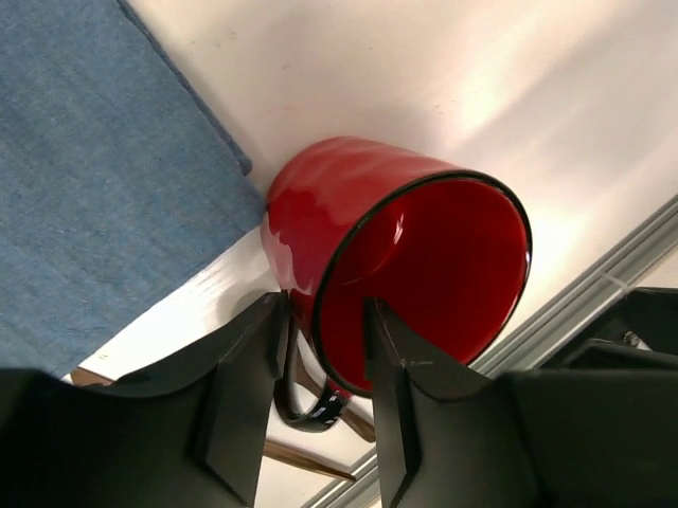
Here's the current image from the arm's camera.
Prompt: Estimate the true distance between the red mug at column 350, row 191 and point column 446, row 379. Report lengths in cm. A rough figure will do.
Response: 7 centimeters

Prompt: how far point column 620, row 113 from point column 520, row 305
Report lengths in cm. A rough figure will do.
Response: 14 centimeters

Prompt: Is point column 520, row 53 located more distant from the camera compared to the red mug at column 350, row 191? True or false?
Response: true

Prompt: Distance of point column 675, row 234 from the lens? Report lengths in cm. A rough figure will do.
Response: 35 centimeters

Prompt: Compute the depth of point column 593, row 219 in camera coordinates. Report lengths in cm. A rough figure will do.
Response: 30 centimeters

